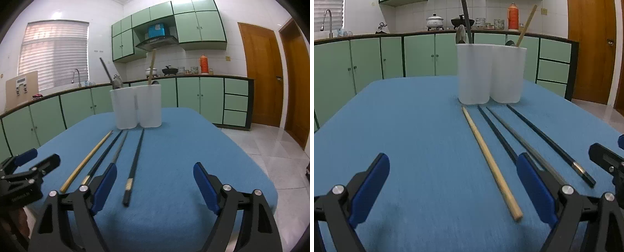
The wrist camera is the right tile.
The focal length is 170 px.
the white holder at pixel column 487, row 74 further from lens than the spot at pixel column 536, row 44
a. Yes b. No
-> b. No
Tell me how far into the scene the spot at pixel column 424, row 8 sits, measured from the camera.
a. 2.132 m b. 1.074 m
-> a. 2.132 m
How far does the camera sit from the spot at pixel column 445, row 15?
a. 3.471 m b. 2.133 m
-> b. 2.133 m
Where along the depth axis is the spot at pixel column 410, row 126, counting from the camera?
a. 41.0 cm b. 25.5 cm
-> b. 25.5 cm
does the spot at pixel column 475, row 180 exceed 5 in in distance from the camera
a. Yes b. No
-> a. Yes
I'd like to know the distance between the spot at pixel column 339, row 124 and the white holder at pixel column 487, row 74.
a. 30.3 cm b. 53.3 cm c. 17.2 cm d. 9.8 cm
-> a. 30.3 cm
